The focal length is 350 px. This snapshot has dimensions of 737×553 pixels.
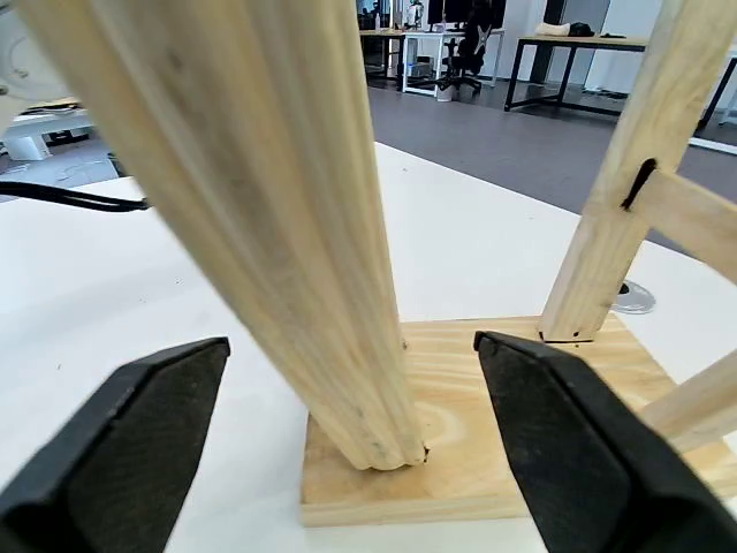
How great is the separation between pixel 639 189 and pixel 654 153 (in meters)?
0.02

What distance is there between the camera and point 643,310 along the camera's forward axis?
11.87 inches

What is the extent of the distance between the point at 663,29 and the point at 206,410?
0.21m

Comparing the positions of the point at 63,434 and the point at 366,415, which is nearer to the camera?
the point at 63,434

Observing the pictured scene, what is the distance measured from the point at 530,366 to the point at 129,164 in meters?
0.09

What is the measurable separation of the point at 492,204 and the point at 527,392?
0.44 meters

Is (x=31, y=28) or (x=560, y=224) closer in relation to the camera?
(x=31, y=28)

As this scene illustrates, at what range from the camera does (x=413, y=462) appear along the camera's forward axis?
169 millimetres

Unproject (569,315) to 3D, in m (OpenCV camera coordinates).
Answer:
(0.133, 0.004, 0.224)

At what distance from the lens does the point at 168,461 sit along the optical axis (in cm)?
7.1

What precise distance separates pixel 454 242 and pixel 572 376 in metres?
0.35

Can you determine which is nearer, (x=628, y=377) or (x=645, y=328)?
(x=628, y=377)

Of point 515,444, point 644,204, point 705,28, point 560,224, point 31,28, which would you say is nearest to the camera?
point 31,28

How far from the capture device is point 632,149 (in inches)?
6.19

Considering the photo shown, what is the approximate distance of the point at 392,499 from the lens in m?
0.16

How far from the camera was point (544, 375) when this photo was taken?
6.9 cm

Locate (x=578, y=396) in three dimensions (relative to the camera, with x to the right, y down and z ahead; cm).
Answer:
(3.8, 1.5, 6.1)

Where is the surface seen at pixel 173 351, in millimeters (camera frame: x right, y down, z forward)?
(-44, 10, 82)

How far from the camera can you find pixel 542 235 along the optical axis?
1.301 ft

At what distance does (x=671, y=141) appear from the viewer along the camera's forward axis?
151mm

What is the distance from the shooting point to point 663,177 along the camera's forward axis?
153 millimetres

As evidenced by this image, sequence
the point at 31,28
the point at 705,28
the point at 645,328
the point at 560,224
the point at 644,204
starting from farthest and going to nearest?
1. the point at 560,224
2. the point at 645,328
3. the point at 644,204
4. the point at 705,28
5. the point at 31,28
